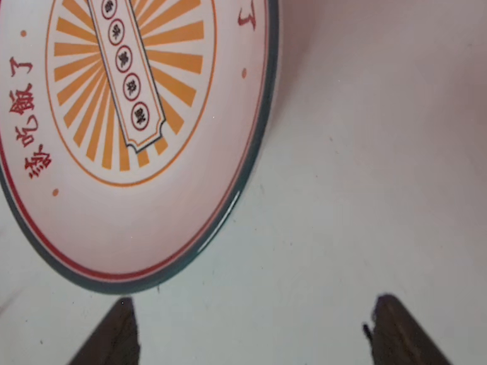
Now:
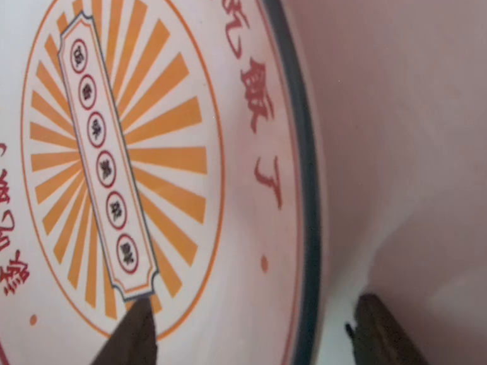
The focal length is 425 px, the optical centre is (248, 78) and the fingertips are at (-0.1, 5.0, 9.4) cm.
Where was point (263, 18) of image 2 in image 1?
out of view
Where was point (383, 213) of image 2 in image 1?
[331, 20]
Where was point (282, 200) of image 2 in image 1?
[256, 23]
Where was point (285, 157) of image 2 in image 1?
out of view
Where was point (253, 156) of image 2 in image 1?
[237, 9]
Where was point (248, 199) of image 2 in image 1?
[233, 40]
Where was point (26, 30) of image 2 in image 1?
out of view
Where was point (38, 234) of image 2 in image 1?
[59, 129]
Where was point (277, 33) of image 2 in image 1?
out of view
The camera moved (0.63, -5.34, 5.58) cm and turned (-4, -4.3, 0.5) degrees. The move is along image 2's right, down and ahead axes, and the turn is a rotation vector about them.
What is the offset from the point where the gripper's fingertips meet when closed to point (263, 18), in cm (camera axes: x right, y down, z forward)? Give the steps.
In image 1: out of view, so can't triangulate
Depth ≈ 8.7 cm
Right of the camera = (x - centre x) * depth / focal length = (263 - 248) * 8.7 / 425 = 0.3 cm
Down from the camera = (y - centre y) * depth / focal length = (18 - 78) * 8.7 / 425 = -1.2 cm
Offset = (right, down, depth) - fingertips = (0.3, -1.2, 8.7) - (-0.1, 5.0, 9.4) = (0.4, -6.2, -0.7) cm
Between the fingers? no
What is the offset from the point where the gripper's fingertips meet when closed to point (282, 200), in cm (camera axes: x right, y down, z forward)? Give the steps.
In image 1: (256, 23)
Lens distortion: small
Without the rotation = (256, 23) rotated by (4, 4.3, -0.5) degrees = (288, -8)
Disparity in y = -8 - 200 = -208 px
Pixels from centre = -8 - 78 = -86 px
Depth = (focal length * move down - pixels from centre * move ahead) / disparity = (425 * (-5.34) - (-86) * 5.58) / (-208) = (-2269.5 - (-479.88)) / (-208) = -1789.62 / (-208) = 8.6 cm
Right of the camera ≈ 0.7 cm
Down from the camera ≈ 2.3 cm
Offset = (right, down, depth) - fingertips = (0.7, 2.3, 8.6) - (-0.1, 5.0, 9.4) = (0.8, -2.7, -0.8) cm
Between the fingers? no
